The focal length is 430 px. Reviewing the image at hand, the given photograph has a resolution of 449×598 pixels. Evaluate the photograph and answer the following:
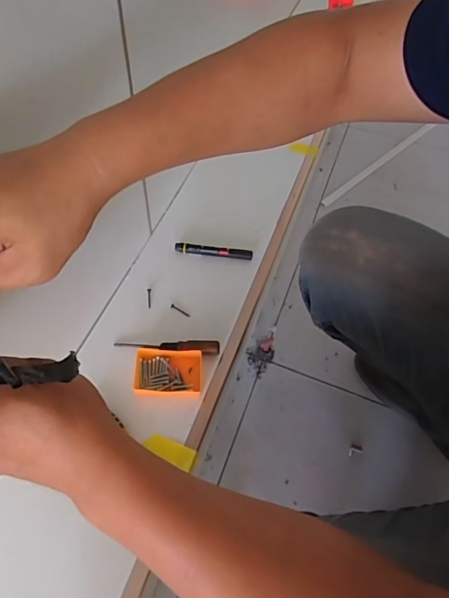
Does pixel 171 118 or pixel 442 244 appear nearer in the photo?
pixel 171 118

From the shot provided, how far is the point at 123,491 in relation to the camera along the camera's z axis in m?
0.276

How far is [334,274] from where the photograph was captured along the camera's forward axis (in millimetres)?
525

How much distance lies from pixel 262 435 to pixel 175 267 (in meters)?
0.333

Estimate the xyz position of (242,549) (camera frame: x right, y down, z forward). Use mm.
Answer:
(10, 151, 273)

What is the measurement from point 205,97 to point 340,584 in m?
0.317

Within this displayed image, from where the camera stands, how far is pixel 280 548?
283mm

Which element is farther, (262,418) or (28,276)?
(262,418)

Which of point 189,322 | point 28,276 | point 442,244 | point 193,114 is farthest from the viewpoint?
point 189,322

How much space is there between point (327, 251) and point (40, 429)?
14.87 inches

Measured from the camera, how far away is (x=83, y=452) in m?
0.278

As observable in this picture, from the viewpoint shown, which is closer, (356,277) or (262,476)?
(356,277)

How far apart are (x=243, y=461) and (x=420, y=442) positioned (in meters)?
0.302

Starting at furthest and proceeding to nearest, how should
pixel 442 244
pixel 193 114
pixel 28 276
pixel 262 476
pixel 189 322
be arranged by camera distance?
1. pixel 262 476
2. pixel 189 322
3. pixel 442 244
4. pixel 193 114
5. pixel 28 276

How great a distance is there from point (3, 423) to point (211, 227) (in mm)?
540

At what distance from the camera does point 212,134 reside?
30.0 centimetres

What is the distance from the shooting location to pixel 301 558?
280mm

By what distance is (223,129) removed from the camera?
0.994 feet

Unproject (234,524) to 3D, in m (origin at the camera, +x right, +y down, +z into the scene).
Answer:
(0.005, 0.143, 0.285)

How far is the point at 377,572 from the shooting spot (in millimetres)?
286

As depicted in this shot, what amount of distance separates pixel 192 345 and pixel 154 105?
400mm

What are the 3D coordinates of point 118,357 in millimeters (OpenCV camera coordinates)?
(-157, 84, 629)

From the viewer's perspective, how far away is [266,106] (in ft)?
1.017
